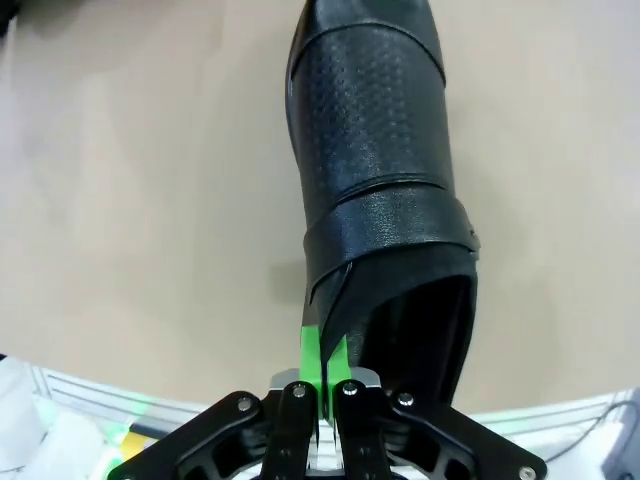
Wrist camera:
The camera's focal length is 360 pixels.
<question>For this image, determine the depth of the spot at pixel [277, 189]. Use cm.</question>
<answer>23.0 cm</answer>
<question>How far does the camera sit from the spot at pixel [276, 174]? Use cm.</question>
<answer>22.8 cm</answer>
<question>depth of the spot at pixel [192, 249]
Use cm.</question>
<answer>24.5 cm</answer>
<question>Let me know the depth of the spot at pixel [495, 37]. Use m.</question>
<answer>0.191 m</answer>
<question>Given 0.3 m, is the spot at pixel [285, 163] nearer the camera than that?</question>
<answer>yes</answer>
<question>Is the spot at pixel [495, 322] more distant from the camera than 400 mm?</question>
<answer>no</answer>
